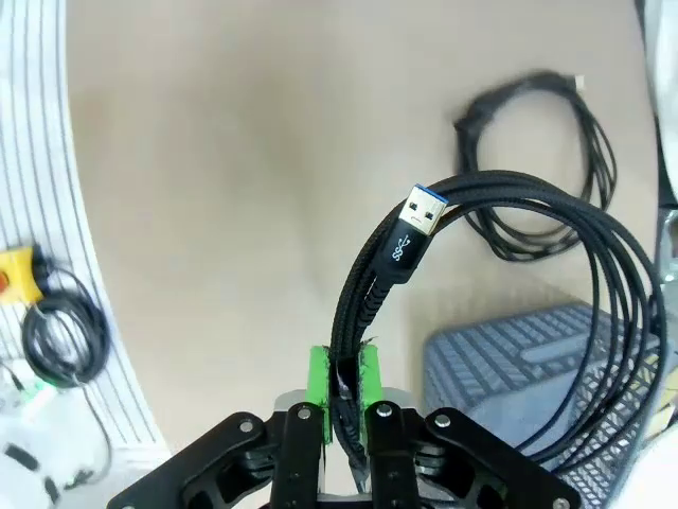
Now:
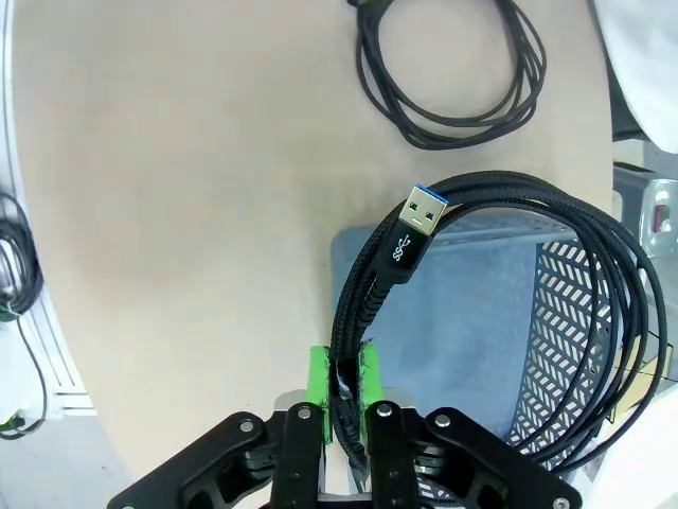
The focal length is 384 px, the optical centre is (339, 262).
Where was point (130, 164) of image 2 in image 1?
[235, 278]
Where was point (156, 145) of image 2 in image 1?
[262, 261]
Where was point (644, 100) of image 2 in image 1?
out of view
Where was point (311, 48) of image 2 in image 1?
[415, 168]
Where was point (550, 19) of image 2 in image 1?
[616, 123]
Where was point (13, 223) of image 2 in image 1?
[72, 297]
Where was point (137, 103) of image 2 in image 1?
[239, 217]
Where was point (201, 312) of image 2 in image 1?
hidden
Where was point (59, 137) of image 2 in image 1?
[150, 244]
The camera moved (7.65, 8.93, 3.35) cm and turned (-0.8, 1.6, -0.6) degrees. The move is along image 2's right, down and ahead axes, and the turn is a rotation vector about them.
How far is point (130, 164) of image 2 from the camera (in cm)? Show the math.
In image 1: (235, 278)
Lens distortion: too large to triangulate
Estimated depth: about 28.2 cm
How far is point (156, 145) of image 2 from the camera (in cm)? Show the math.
In image 1: (262, 261)
Lens distortion: too large to triangulate
Estimated depth: about 28.0 cm
